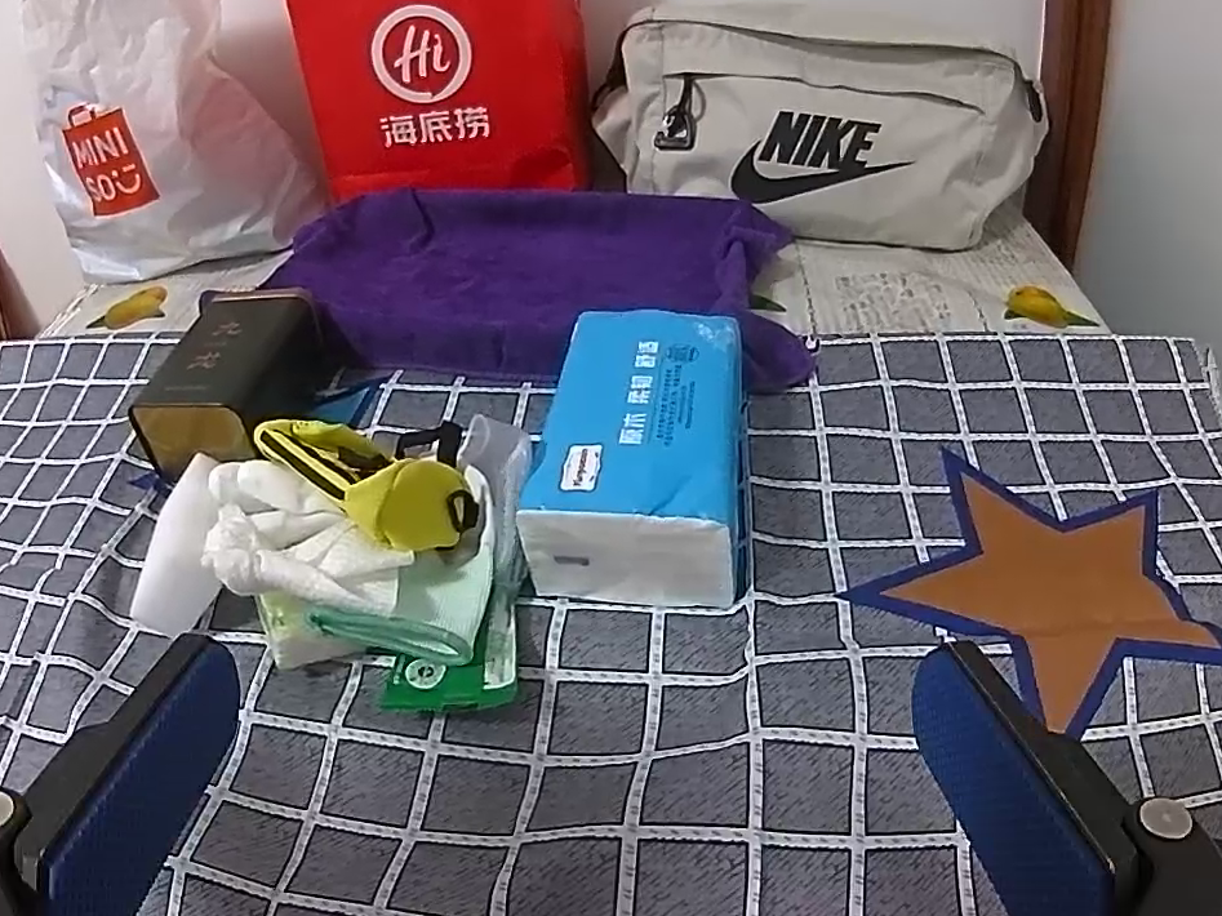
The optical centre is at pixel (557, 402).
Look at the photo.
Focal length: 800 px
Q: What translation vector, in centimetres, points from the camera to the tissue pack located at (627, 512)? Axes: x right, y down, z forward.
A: (2.0, 3.9, 31.2)
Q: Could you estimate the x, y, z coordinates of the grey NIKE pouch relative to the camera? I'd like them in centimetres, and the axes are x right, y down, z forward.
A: (20.9, -21.9, 55.5)
